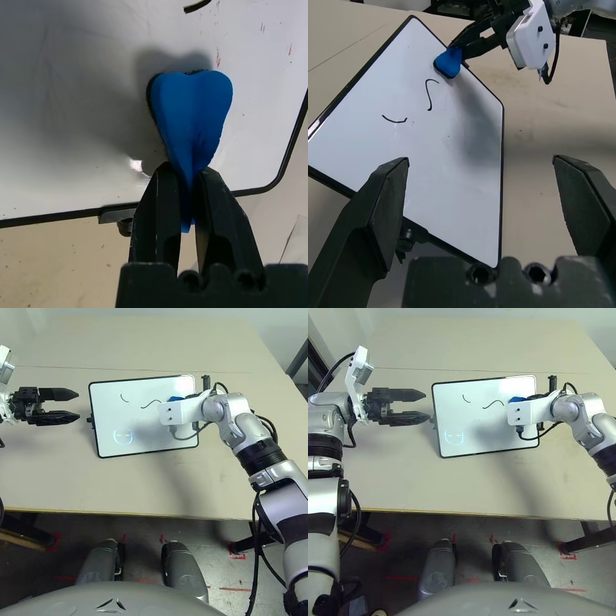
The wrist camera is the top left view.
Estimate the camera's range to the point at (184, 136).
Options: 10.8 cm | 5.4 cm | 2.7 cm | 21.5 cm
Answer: 10.8 cm
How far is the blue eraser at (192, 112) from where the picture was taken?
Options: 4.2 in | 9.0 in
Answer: 4.2 in
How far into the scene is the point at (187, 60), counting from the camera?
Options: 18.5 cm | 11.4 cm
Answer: 11.4 cm
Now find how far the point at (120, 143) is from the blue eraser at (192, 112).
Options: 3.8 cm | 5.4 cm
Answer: 3.8 cm
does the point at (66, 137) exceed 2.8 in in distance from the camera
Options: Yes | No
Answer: Yes
